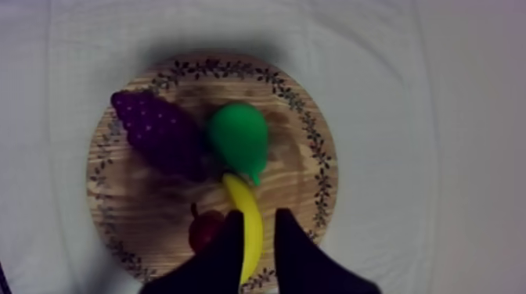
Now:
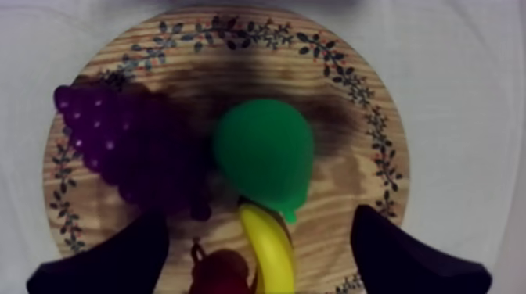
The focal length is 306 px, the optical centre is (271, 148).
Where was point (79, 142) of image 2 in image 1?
[129, 124]
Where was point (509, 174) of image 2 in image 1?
[428, 163]
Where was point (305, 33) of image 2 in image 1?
[260, 68]
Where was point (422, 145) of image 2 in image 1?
[345, 138]
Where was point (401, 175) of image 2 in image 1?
[330, 157]
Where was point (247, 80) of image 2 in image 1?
[226, 97]
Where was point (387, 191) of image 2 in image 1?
[322, 169]
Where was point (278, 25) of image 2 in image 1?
[244, 64]
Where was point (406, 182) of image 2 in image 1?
[335, 162]
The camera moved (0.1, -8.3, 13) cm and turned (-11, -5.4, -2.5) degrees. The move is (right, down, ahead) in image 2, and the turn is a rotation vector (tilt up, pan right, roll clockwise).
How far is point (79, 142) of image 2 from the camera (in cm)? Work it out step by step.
Match in image 1: (129, 124)
Lens distortion: too large to triangulate
Depth by eye: about 16.3 cm
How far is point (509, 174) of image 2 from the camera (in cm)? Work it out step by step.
Match in image 1: (428, 163)
Lens distortion: too large to triangulate
Depth by eye: about 30.0 cm
